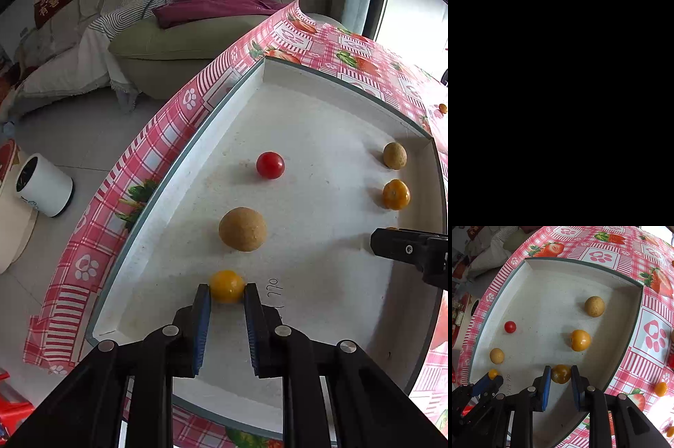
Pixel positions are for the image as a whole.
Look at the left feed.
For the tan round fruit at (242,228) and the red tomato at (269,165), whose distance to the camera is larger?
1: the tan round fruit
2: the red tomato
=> 2
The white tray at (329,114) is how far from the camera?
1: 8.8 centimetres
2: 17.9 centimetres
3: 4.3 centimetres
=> 2
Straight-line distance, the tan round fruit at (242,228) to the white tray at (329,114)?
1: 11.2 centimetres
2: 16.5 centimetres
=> 2
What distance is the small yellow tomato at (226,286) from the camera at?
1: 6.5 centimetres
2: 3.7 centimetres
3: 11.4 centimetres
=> 3
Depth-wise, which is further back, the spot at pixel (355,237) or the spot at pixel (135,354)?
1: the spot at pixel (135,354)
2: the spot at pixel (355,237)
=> 2
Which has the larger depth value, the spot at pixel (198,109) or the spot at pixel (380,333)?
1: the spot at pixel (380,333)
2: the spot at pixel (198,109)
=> 2
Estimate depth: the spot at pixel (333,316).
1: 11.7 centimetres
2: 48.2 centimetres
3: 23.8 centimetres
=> 1
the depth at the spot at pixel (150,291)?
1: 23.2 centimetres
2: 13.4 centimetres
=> 2
